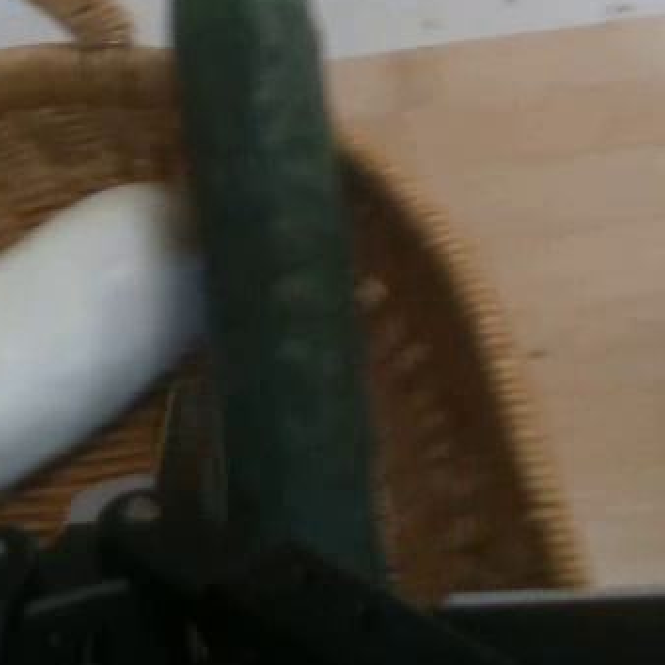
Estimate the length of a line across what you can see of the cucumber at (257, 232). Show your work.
Physical size ≈ 3.5 cm
Edge pixels: (202, 239), (348, 222)
Apparent size = sqrt((348 - 202)^2 + (239 - 222)^2) = 147 px
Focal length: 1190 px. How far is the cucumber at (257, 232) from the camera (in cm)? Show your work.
Depth = focal length * physical size / apparent size = 1190 * 3.5 / 147 = 28.3 cm
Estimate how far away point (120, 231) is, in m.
0.327
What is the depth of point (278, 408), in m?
0.274
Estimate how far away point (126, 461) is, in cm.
35.2
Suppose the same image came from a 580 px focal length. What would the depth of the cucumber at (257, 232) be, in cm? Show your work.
Depth = focal length * physical size / apparent size = 580 * 3.5 / 147 = 13.8 cm
